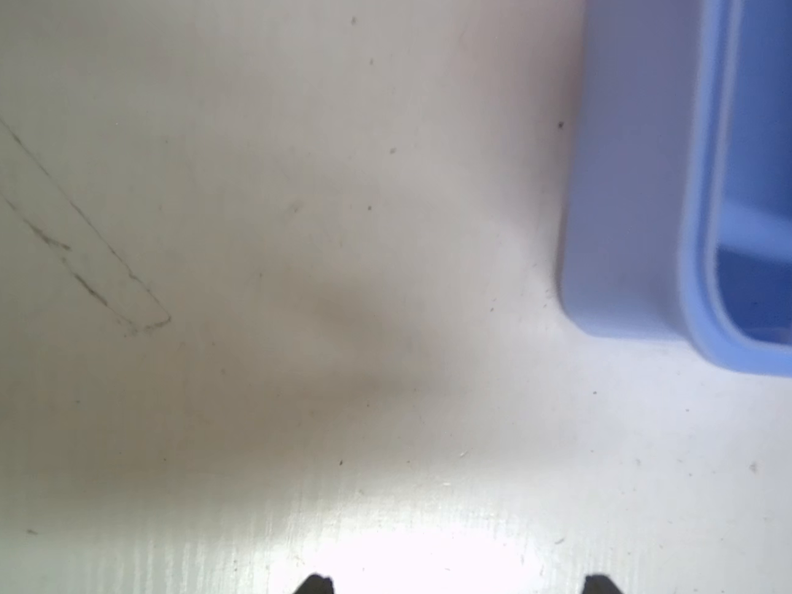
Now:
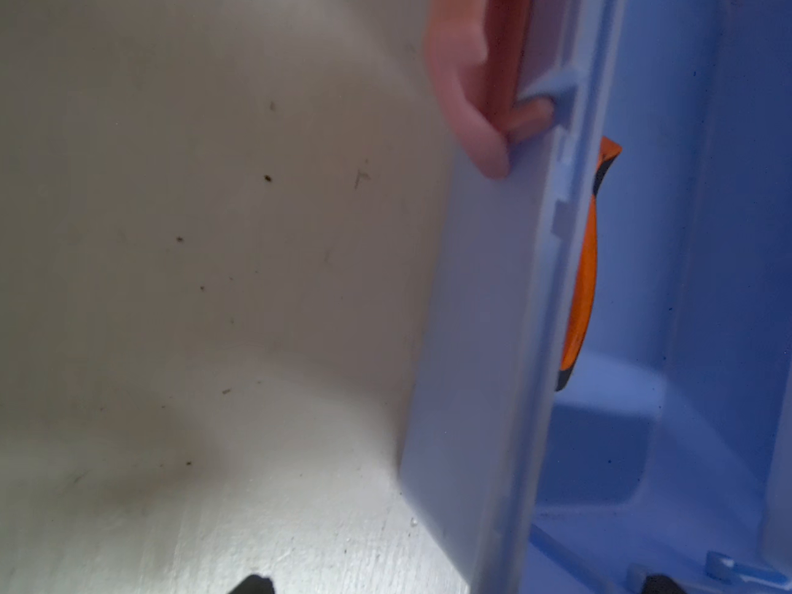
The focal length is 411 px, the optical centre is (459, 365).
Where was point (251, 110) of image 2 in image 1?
out of view
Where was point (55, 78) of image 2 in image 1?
out of view
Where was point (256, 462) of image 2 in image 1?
[417, 214]
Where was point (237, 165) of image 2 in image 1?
out of view
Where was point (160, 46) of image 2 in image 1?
out of view
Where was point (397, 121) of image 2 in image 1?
out of view
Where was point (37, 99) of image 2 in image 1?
out of view
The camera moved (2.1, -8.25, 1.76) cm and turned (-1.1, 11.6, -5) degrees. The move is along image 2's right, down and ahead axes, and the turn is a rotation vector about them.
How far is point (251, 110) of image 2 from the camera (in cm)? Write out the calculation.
Same point in image 1: out of view, so can't triangulate
Depth ~ 11.2 cm
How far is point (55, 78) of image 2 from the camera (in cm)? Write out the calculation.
Same point in image 1: out of view, so can't triangulate
Depth ~ 9.3 cm
